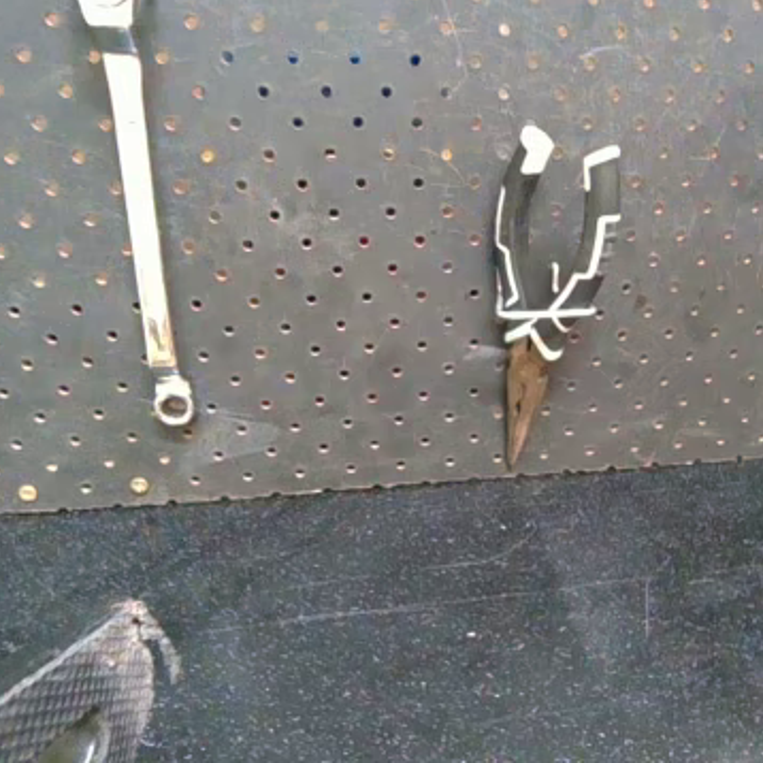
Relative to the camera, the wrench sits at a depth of 30.1 centimeters.
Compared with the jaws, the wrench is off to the left.
